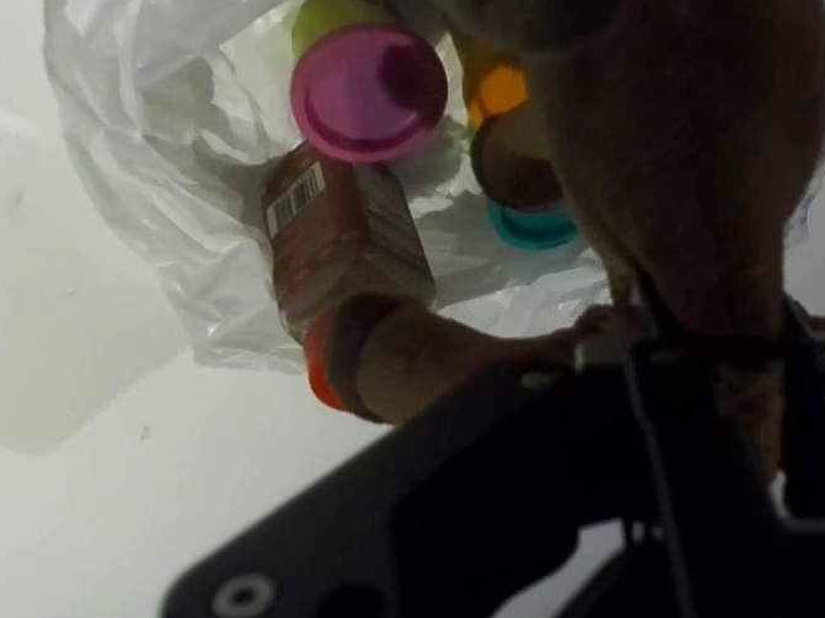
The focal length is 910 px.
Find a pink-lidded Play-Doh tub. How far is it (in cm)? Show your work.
Pixel: (370, 90)
Opposite edges: (295, 68), (445, 71)
Apparent size = sqrt((445 - 295)^2 + (71 - 68)^2) = 150 px
Physical size: about 4.8 cm
Distance = focal length * physical size / apparent size = 910 * 4.8 / 150 = 29.1 cm
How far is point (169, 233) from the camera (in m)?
0.32
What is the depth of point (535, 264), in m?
0.36
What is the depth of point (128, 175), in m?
0.30
